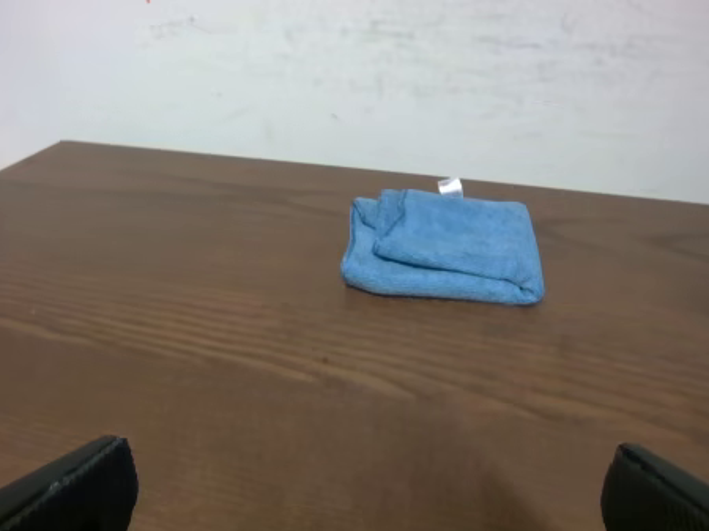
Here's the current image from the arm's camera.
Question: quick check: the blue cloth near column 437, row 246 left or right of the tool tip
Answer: Right.

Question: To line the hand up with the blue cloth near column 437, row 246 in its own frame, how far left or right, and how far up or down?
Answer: 57 mm to the right, 83 mm down.

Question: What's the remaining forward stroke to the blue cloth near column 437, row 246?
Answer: 318 mm.

